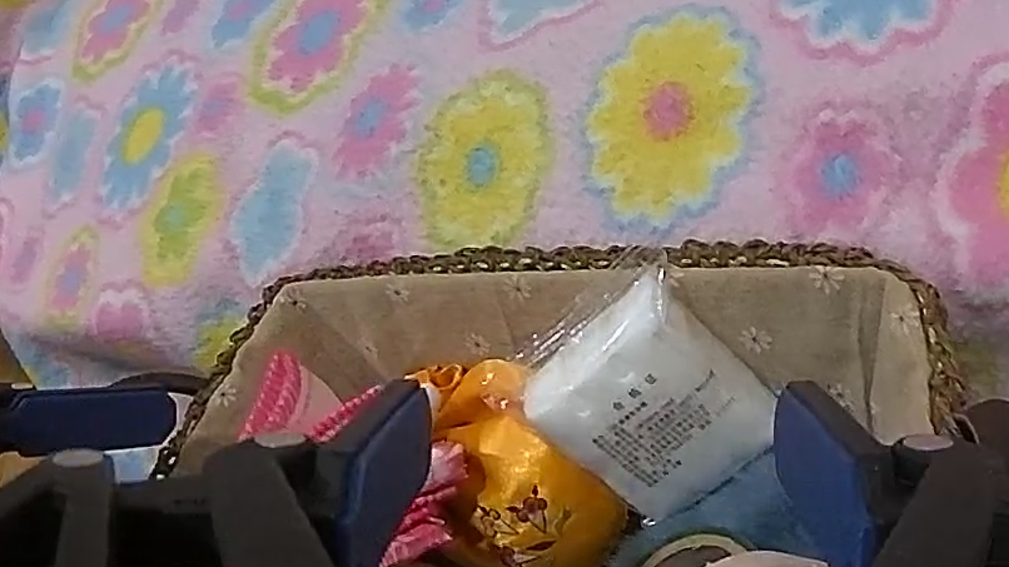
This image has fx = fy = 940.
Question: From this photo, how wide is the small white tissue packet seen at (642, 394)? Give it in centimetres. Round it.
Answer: 5 cm

